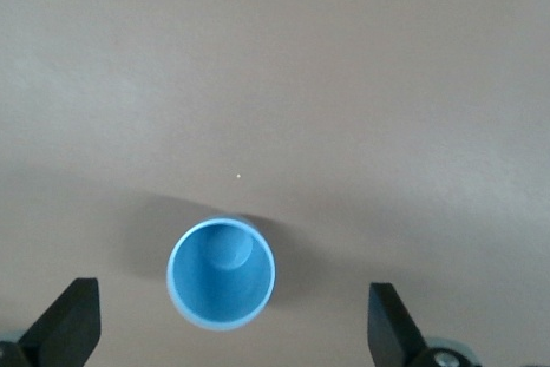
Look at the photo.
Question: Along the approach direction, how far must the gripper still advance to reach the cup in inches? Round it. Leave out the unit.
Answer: 11

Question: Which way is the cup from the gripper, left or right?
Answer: left

